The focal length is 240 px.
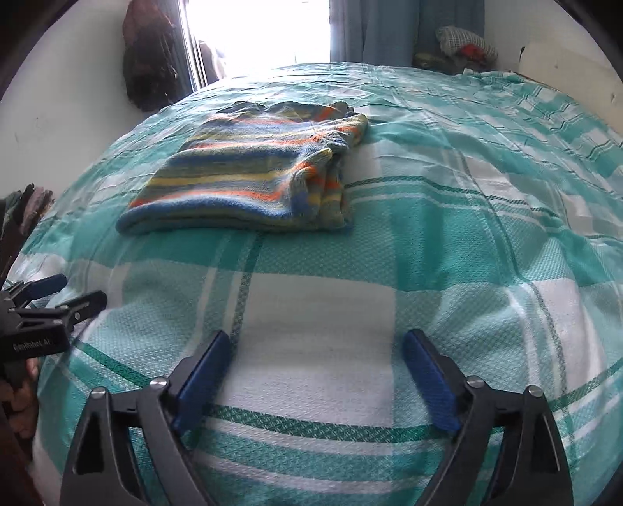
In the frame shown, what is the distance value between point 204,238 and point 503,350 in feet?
0.537

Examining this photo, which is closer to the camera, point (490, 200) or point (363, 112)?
point (490, 200)

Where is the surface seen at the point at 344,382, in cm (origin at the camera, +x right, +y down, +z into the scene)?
(1.2, 4.4, 8.4)

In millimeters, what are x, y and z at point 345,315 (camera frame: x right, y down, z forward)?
(14, 21, 100)

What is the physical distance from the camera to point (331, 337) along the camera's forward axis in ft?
0.313

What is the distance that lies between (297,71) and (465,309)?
1088 millimetres

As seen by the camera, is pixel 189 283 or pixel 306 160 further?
pixel 306 160

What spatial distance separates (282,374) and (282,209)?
8.6cm

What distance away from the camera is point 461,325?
92 mm

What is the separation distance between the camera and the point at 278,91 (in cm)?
43.9

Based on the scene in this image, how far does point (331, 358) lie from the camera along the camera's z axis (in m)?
0.090

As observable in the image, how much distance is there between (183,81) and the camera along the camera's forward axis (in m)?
1.530

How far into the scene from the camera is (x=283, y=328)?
0.320 feet

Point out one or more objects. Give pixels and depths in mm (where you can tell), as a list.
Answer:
- dark bag (151,58)
- garment (253,171): 167 mm

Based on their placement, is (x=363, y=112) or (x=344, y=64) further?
(x=344, y=64)

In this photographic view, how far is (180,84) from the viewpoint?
1503 millimetres

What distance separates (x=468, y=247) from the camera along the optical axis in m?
0.117

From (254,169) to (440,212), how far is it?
0.446 ft
